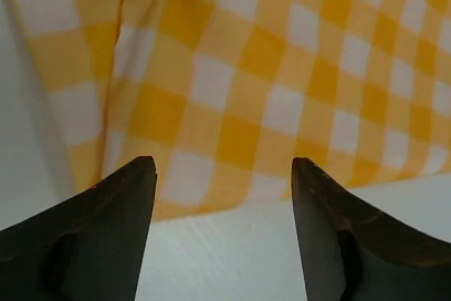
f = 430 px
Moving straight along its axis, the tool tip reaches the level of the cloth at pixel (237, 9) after 10.7 centimetres.
